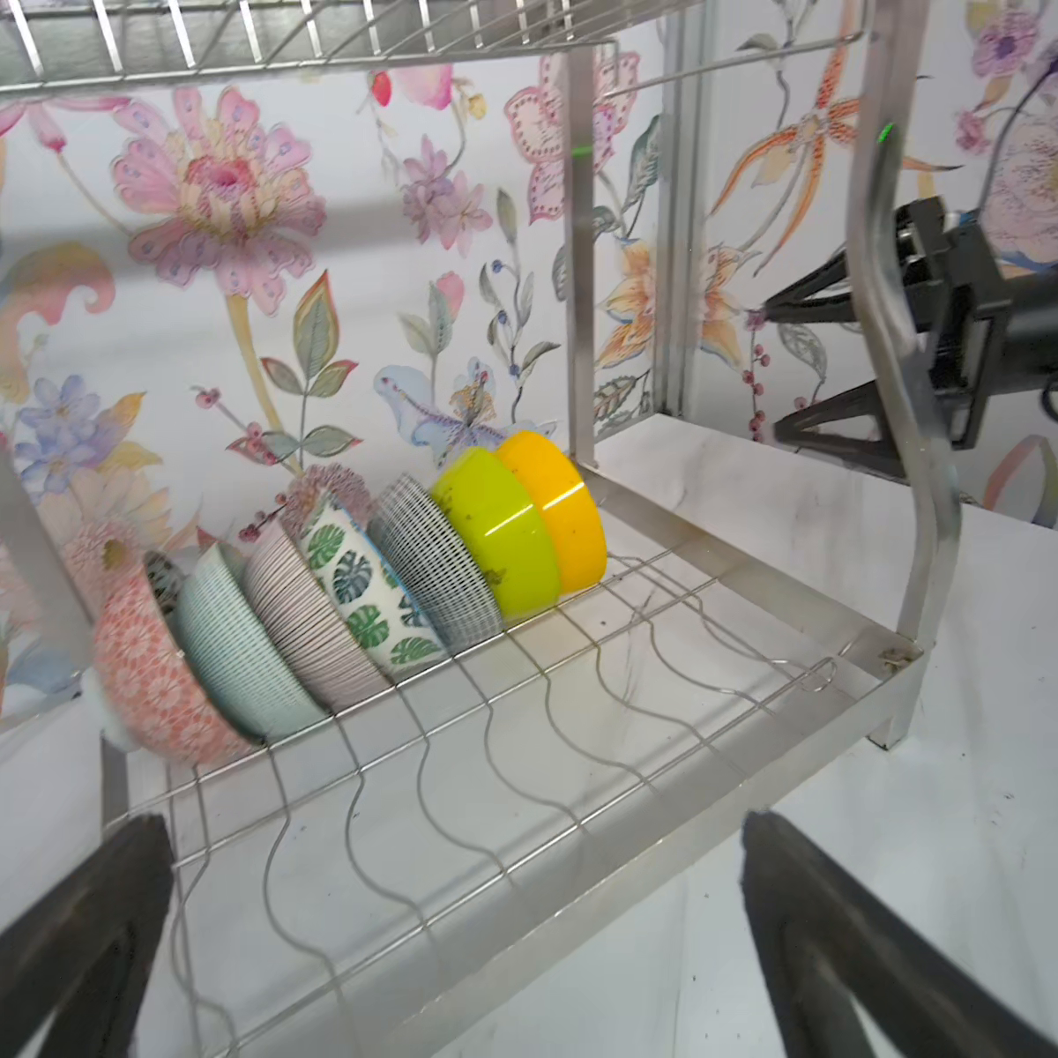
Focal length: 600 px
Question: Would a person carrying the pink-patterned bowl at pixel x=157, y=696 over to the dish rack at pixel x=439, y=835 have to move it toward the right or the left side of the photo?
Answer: right

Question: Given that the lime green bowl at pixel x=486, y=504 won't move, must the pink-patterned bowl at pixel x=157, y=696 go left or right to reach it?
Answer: right

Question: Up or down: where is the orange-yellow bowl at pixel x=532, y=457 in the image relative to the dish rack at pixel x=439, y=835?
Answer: up

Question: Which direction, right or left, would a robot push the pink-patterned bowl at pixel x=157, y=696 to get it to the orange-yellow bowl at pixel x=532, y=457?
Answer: right

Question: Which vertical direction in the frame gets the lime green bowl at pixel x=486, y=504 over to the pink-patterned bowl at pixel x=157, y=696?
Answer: down

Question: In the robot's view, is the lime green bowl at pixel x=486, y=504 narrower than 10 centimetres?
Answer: yes

